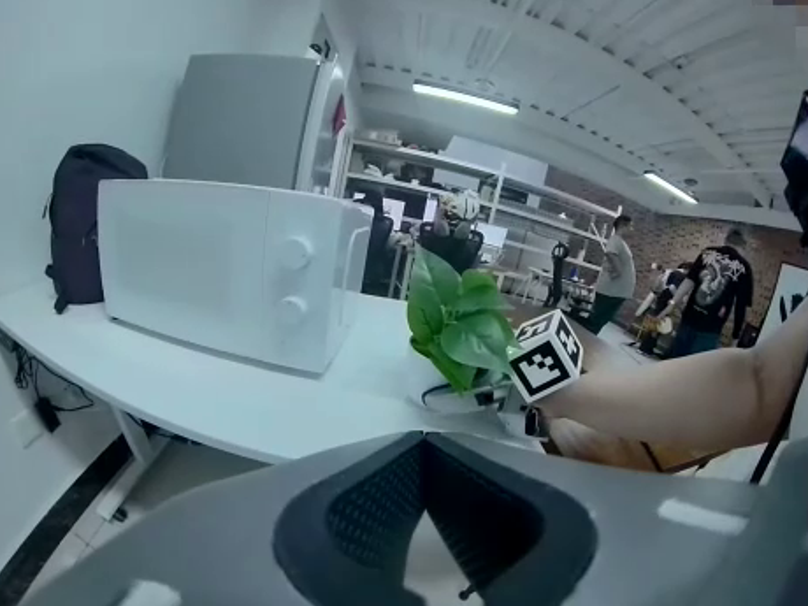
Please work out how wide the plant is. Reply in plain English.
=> About 10.6 cm.
